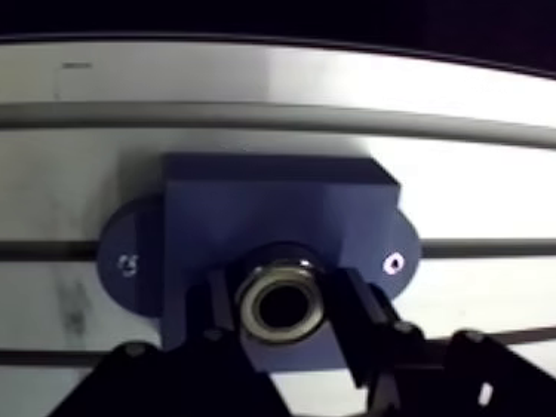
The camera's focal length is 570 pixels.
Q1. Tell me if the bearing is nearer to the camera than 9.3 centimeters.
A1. No

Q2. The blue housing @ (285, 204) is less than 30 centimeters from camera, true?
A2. Yes

